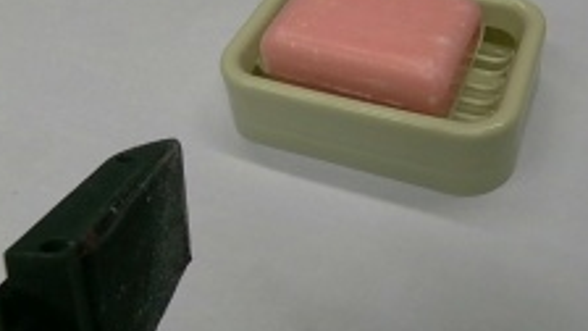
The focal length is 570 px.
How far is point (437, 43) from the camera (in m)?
0.209
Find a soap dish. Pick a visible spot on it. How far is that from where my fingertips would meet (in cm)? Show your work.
Where the fingertips would meet: at (393, 185), depth: about 11.2 cm
Soap dish: at (452, 153), depth: about 20.4 cm
Forward = object depth - fingertip depth = 20.4 - 11.2 = 9.2 cm
Right of the fingertips: about 2.8 cm
Down from the fingertips: about -0.6 cm
Total distance = sqrt(forward^2 + right^2 + down^2) = sqrt(9.2^2 + 2.8^2 + (-0.6)^2) = 9.6 cm
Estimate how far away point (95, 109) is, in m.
0.269
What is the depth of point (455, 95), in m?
0.215
